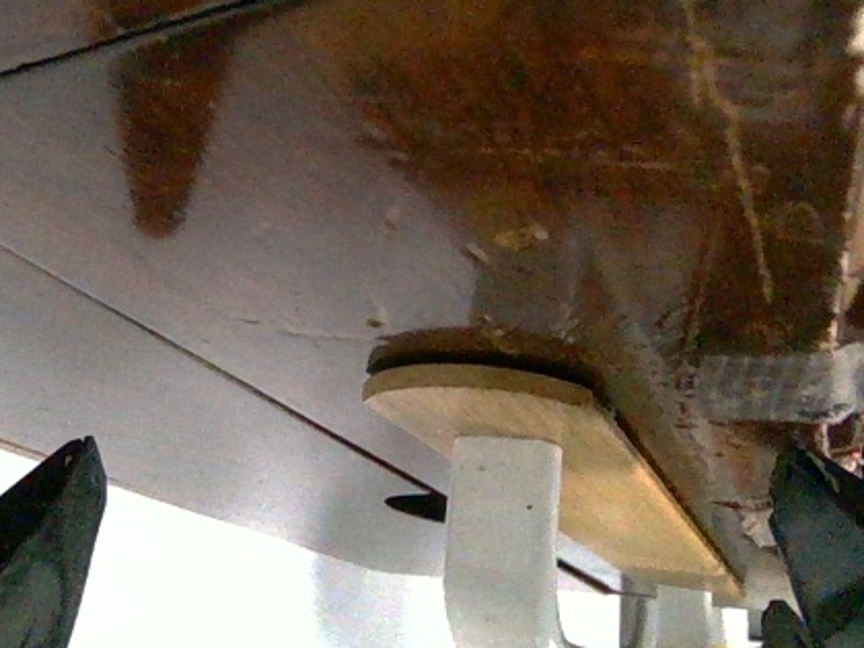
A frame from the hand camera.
For the hand to aim right at the handle post at (505,562), up or down according to its camera?
down
sideways offset the handle post at (505,562) vs gripper
(in m)
0.011 m to the right
